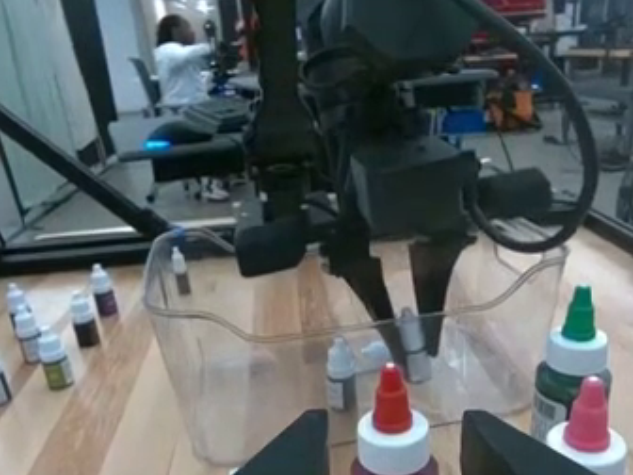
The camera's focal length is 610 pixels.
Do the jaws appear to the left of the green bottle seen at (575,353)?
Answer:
Yes.
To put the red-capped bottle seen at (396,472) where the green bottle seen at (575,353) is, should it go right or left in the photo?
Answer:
Right.
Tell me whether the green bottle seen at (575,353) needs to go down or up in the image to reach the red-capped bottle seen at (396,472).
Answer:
Down.
